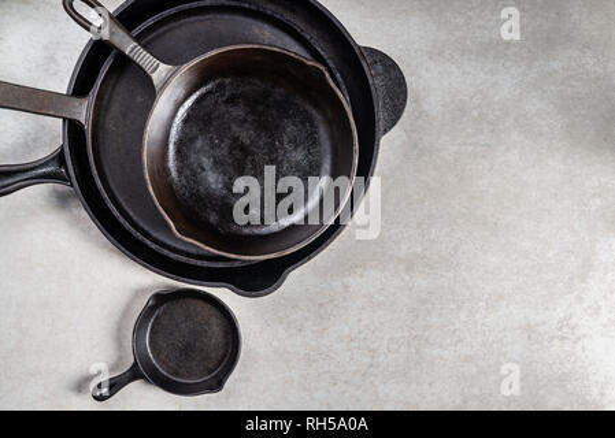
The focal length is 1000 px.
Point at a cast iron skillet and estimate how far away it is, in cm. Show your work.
Location: (181, 345)
Opposite edges: (92, 393), (234, 318)
Size in the image = √((234 − 92)² + (393 − 318)²) = 161 px
Physical size ≈ 17.5 cm
Depth = focal length × physical size / size in the image = 1000 × 17.5 / 161 = 108.7 cm
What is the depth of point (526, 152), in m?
1.143
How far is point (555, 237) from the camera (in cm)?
114.8
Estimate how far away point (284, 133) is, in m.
1.006
